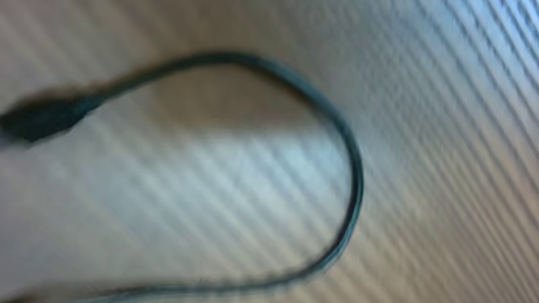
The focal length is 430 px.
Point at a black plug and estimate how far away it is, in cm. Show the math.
Location: (41, 118)
Edges: (43, 98), (55, 134)
Apparent size = sqrt((55 - 43)**2 + (134 - 98)**2) = 38 px
True size ~ 1.5 cm
Depth = focal length * true size / apparent size = 430 * 1.5 / 38 = 17.0 cm
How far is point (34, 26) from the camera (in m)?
0.157
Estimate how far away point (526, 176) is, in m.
0.202
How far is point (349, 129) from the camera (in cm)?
18.4
